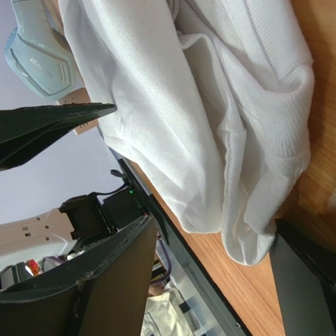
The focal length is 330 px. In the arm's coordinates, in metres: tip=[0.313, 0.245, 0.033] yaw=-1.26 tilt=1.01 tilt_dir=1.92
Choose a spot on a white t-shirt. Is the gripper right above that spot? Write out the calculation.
White t-shirt: pixel (221, 138)
Going straight down, the gripper lands at: (211, 221)
Gap right in the image ≈ -0.007 m (as if seen from straight overhead; perspective puts the point's pixel right of the landing spot)
Gap up in the image ≈ 0.041 m
Image right, in the arm's axes = (cos(yaw), sin(yaw)) = (cos(-1.26), sin(-1.26)) = (0.306, -0.952)
Image up, in the arm's axes = (-sin(yaw), cos(yaw)) = (0.952, 0.306)
Move = gap right × image right + gap up × image up = -0.007 × (0.306, -0.952) + 0.041 × (0.952, 0.306) = (0.037, 0.019) m
New position = tip + move = (0.313, 0.245) + (0.037, 0.019) = (0.350, 0.264) m
Distance to move = √(0.037² + 0.019²) = 0.042 m
Lined up (within 0.02 m)? 0.042 ≥ 0.02, so no
